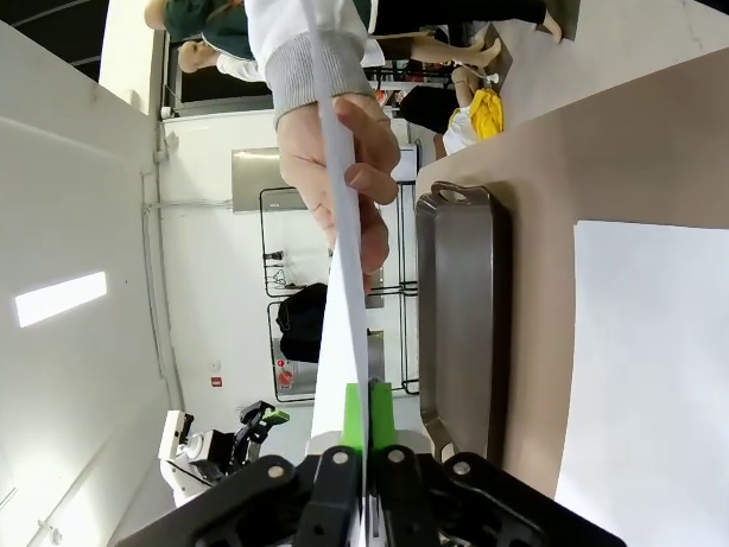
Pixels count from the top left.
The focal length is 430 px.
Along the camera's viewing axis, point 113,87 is 11.7 ft out.
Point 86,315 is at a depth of 8.3 ft.
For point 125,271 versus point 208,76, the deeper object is point 208,76.
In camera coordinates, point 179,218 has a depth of 13.2 ft.
